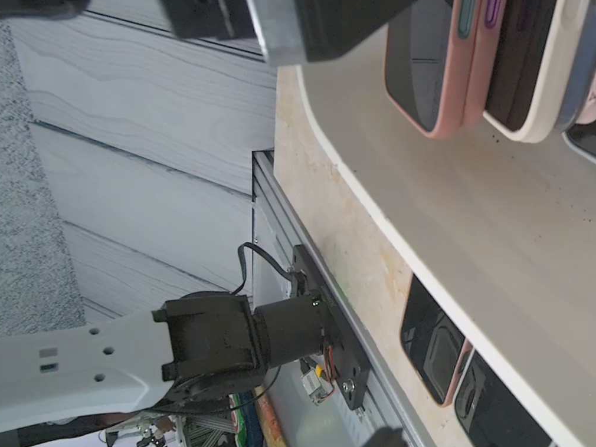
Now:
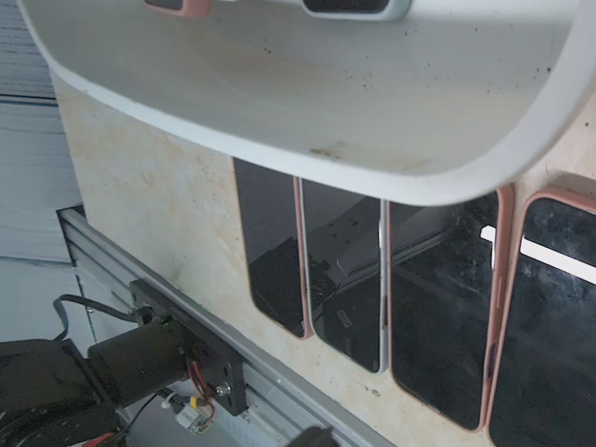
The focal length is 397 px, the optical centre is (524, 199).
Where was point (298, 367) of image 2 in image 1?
[422, 413]
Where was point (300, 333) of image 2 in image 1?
[439, 398]
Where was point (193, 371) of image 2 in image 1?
[326, 353]
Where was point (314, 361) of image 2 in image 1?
[439, 420]
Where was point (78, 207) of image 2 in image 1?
[268, 152]
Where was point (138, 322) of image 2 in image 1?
[293, 284]
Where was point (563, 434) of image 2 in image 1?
out of view
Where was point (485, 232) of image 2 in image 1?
out of view
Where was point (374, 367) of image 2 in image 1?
out of view
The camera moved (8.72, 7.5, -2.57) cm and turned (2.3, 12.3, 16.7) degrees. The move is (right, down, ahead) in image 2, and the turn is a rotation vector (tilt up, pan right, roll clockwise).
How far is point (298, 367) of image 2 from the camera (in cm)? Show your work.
In image 1: (422, 413)
Lens distortion: small, but non-square pixels can throw off triangulation
Depth: about 32.3 cm
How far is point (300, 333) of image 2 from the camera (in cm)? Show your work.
In image 1: (439, 398)
Lens distortion: small, but non-square pixels can throw off triangulation
Depth: about 29.1 cm
